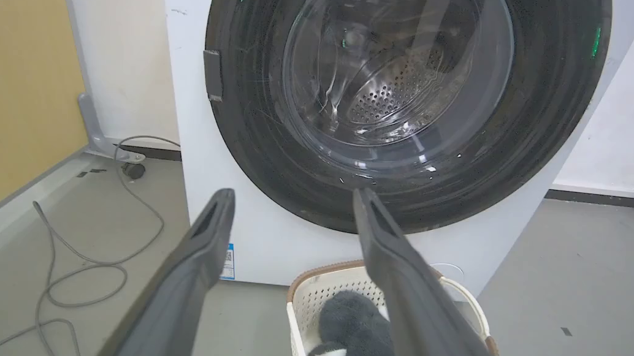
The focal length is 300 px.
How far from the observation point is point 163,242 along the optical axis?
2.415ft

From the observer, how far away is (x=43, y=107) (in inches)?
30.00

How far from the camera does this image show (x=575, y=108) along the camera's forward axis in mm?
387

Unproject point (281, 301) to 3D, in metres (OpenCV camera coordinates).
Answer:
(-0.077, 0.265, 0.640)

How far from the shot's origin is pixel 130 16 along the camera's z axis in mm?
828

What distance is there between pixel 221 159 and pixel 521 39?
44.1cm

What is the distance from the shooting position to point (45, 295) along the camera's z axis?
1.892 feet

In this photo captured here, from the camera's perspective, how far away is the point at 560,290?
0.76 metres

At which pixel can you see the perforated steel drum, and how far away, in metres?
(394, 92), 0.471 metres

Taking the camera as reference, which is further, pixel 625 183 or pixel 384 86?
pixel 625 183

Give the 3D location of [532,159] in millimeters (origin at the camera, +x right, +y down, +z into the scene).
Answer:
(298, -26, 427)

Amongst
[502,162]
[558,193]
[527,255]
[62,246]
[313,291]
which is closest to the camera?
[502,162]

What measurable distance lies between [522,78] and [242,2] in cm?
35.8

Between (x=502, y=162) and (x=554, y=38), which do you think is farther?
(x=502, y=162)

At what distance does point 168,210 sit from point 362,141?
0.62 meters

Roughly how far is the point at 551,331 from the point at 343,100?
2.229 feet

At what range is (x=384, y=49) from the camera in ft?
1.44

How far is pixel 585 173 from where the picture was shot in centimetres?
109.0
